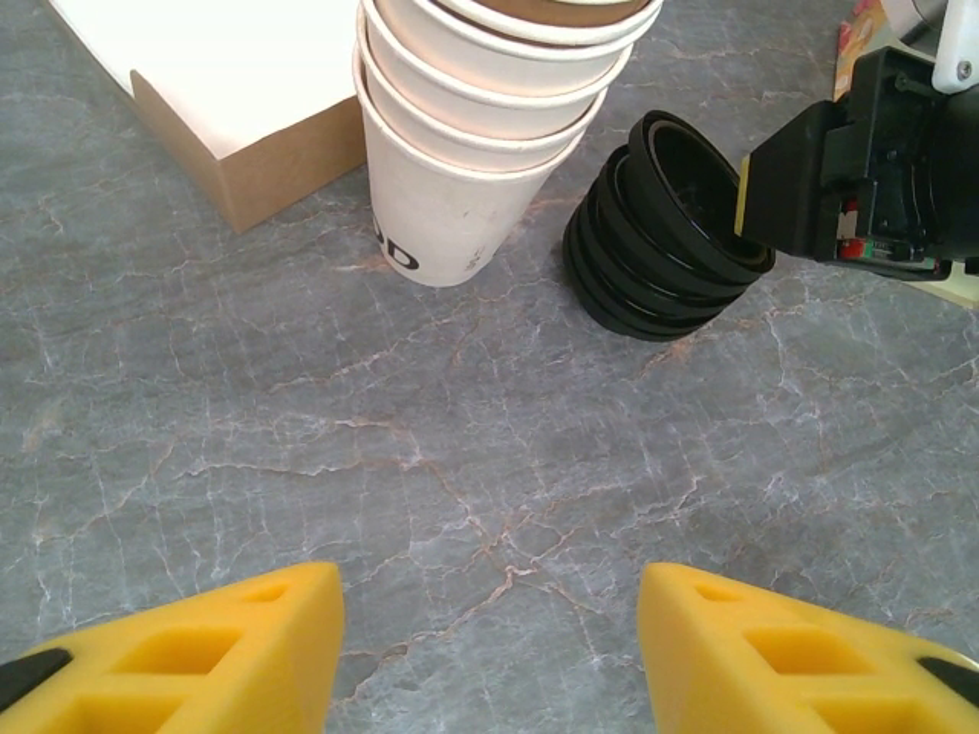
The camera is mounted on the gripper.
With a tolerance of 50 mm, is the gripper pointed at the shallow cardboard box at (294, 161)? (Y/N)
N
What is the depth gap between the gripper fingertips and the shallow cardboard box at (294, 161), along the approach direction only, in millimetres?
approximately 220 mm
